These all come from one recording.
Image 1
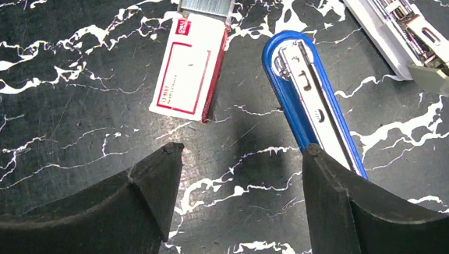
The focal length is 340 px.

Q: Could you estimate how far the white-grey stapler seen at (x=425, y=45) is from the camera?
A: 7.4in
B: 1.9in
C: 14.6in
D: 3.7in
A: A: 7.4in
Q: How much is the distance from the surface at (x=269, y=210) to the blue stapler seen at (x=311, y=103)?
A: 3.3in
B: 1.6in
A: A: 3.3in
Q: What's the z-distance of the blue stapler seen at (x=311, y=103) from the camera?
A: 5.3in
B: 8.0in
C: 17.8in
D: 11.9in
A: B: 8.0in
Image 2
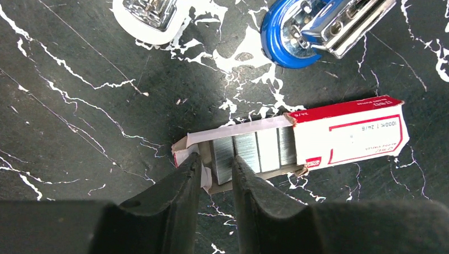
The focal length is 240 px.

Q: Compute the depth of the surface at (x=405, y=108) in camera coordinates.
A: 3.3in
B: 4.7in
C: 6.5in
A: C: 6.5in
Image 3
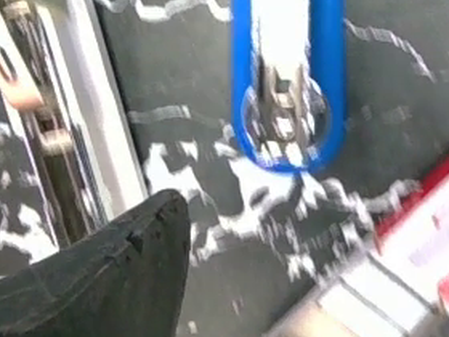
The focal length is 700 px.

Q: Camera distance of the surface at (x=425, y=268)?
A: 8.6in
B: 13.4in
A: A: 8.6in
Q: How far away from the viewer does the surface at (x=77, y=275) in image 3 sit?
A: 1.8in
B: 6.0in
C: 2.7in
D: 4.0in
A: D: 4.0in
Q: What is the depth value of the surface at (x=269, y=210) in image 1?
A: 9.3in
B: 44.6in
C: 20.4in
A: A: 9.3in
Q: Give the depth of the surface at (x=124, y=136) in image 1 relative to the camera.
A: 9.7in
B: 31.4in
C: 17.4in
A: A: 9.7in
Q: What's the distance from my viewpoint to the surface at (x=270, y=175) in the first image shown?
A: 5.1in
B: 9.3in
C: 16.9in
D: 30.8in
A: B: 9.3in
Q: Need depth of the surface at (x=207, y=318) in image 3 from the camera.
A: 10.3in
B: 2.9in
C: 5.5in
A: A: 10.3in
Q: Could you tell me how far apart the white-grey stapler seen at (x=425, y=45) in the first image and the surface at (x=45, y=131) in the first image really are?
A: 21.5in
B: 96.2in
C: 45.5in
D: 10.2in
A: D: 10.2in
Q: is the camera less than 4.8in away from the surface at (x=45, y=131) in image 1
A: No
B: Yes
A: A: No
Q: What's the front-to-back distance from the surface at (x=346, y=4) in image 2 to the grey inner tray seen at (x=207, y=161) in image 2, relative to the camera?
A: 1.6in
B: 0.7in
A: A: 1.6in
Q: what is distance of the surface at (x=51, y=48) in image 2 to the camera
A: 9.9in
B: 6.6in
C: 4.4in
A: C: 4.4in
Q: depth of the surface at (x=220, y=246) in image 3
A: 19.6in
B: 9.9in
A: B: 9.9in
